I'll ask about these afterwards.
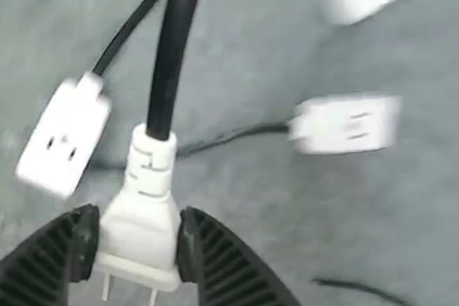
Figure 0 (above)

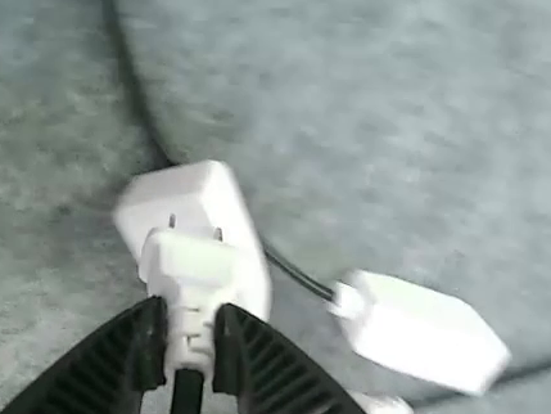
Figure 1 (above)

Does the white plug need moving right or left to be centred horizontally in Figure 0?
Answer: Right
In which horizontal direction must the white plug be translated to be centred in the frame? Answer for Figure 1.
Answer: Left
